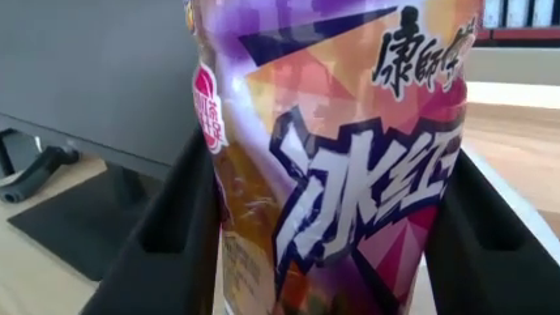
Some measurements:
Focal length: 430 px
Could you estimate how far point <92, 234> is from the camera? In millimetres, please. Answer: 491
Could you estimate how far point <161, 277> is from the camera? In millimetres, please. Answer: 74
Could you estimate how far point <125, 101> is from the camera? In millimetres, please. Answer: 364
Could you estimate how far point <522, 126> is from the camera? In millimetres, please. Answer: 425
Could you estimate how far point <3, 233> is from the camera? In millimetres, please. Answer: 530
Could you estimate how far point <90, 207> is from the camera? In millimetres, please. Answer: 548
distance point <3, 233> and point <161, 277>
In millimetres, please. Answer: 563
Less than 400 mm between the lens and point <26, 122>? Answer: No.
